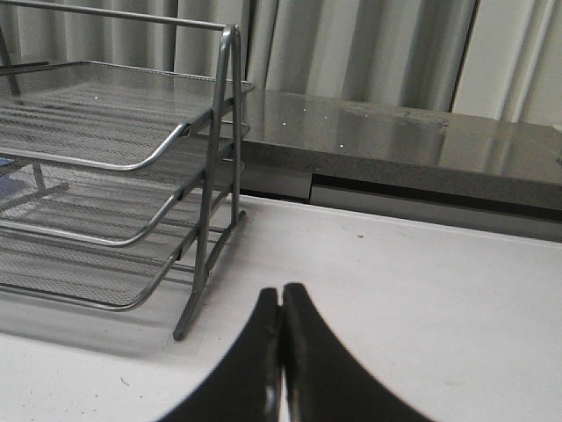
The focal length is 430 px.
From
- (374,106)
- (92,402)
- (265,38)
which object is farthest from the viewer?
(265,38)

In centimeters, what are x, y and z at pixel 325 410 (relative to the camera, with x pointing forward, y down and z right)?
(6.1, 2.9, 0.7)

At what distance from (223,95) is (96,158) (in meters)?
0.13

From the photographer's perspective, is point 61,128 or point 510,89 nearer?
point 61,128

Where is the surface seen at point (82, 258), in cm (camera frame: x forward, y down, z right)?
(48.0, 6.4, -21.6)

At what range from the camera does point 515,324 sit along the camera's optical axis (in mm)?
472

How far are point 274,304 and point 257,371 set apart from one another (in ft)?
0.09

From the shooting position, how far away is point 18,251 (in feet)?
1.60

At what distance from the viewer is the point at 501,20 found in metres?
1.18

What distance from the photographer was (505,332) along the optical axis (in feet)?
1.50

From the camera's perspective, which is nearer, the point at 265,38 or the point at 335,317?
the point at 335,317

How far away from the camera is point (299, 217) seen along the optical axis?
66.2cm

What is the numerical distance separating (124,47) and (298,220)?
0.98 meters

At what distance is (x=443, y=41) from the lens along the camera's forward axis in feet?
4.21

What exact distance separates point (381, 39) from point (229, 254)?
3.454 feet

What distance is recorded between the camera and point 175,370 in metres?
0.36

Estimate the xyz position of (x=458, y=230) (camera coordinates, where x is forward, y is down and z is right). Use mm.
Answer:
(683, 47, 284)

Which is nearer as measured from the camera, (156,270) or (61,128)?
(61,128)

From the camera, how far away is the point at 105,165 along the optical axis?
0.32m

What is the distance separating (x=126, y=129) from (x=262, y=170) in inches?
12.04

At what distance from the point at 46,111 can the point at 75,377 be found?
28.8cm

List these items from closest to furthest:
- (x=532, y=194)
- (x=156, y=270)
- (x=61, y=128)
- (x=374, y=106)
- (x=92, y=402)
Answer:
1. (x=92, y=402)
2. (x=61, y=128)
3. (x=156, y=270)
4. (x=532, y=194)
5. (x=374, y=106)

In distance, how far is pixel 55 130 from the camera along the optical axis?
15.77 inches
